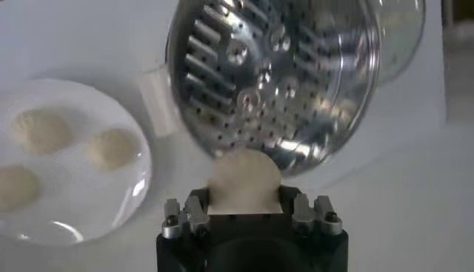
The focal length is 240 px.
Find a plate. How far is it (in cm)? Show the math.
Pixel: (89, 211)
Endpoints: (76, 83), (76, 244)
Size in the image = 244 - 83 = 161 px
Real size ≈ 31.4 cm
Depth = focal length × real size / size in the image = 240 × 31.4 / 161 = 46.8 cm
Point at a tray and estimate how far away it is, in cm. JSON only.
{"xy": [274, 75], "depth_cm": 38.8}
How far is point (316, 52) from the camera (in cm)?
40.1
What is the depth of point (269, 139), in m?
0.411
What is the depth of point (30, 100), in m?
0.417
